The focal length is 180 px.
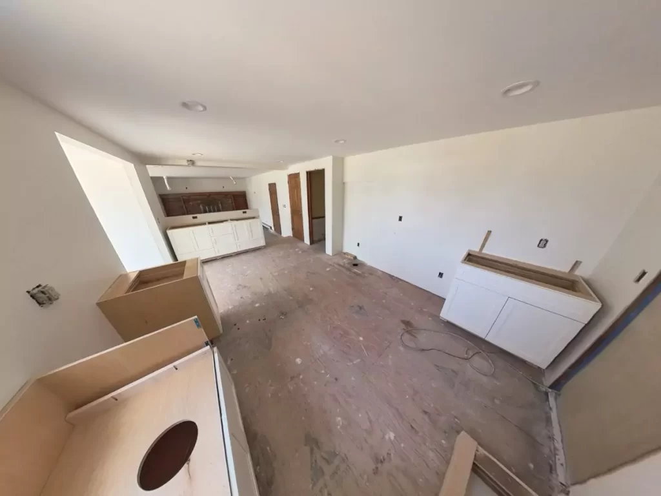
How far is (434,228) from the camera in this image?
2633mm

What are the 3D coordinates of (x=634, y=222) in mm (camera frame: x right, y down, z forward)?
(2360, -198, 1417)

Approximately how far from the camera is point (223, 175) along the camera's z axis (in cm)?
544

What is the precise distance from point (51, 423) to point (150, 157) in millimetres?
3986

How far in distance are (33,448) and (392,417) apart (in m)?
1.89

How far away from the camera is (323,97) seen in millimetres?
1262

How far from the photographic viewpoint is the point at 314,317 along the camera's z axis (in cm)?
239

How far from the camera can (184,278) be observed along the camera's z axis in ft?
5.80

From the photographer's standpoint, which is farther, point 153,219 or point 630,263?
point 153,219

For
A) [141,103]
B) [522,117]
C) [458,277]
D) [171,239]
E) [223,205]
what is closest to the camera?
[141,103]

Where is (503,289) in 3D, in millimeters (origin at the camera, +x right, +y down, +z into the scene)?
(1716, 406, 1810)

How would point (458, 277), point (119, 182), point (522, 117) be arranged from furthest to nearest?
point (119, 182), point (458, 277), point (522, 117)

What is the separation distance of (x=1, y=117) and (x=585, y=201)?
4.03m

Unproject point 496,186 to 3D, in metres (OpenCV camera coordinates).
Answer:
(1.86, -0.68, 2.05)

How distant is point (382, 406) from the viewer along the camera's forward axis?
58.7 inches

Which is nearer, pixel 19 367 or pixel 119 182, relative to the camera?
pixel 19 367

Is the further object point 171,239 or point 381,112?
point 171,239

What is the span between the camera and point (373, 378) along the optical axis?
1.68 m

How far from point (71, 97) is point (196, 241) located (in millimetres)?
2913

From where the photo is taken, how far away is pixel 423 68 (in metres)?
0.94

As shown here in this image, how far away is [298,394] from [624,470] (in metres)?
1.78

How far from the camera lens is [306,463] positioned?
47.5 inches

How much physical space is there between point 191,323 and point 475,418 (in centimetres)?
220
